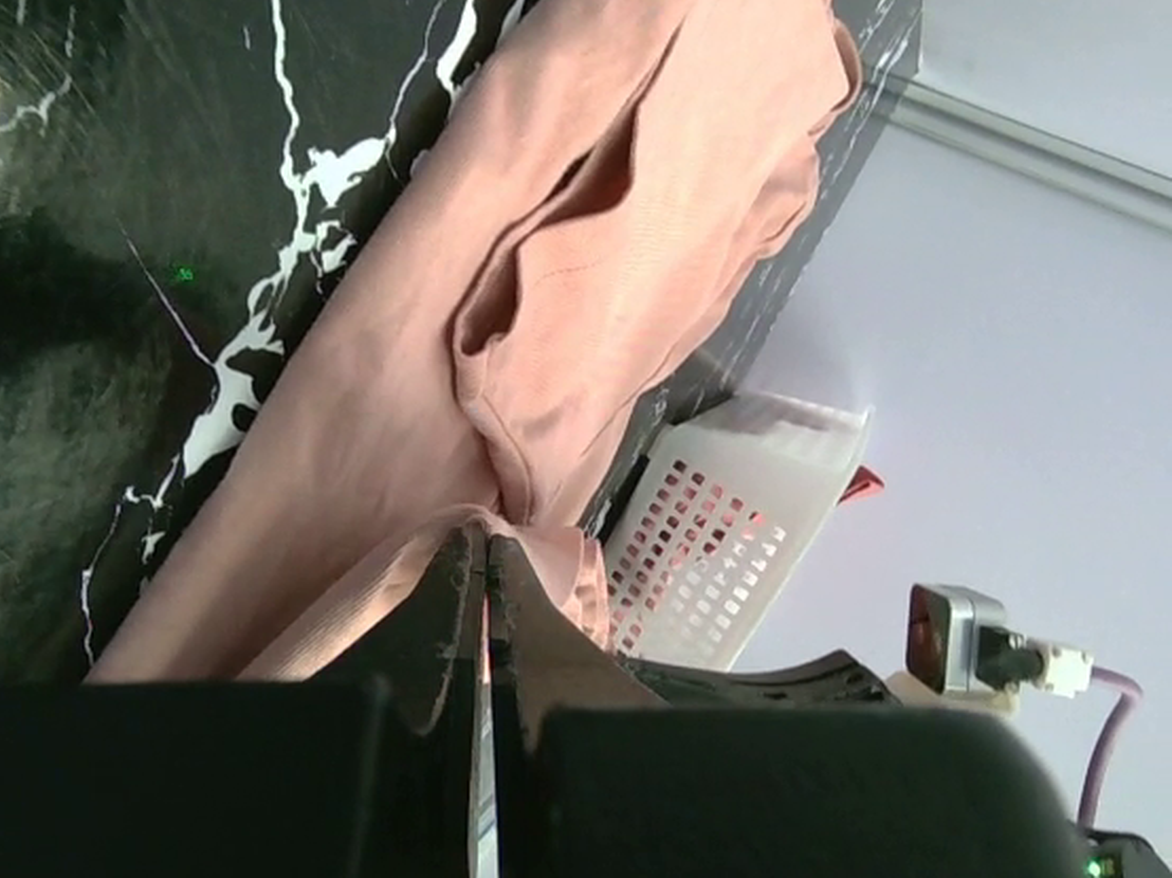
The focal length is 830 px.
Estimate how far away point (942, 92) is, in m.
0.656
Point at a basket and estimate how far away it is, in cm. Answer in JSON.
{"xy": [741, 483], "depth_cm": 46.8}
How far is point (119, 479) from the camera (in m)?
0.137
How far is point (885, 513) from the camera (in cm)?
74.1
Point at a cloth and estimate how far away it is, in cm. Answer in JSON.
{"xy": [625, 159], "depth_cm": 20.6}
